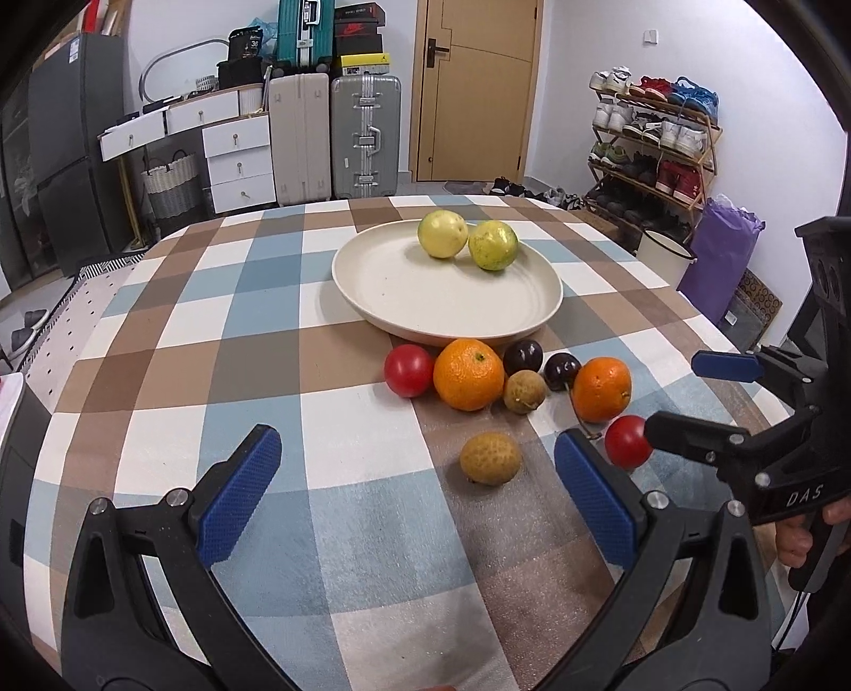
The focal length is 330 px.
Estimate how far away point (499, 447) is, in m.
0.17
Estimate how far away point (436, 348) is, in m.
0.27
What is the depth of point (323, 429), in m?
0.21
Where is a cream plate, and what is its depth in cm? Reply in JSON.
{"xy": [415, 296], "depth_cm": 33.0}
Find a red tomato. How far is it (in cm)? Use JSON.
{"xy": [409, 368], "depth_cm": 22.1}
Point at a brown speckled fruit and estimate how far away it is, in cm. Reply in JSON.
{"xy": [492, 459], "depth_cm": 16.8}
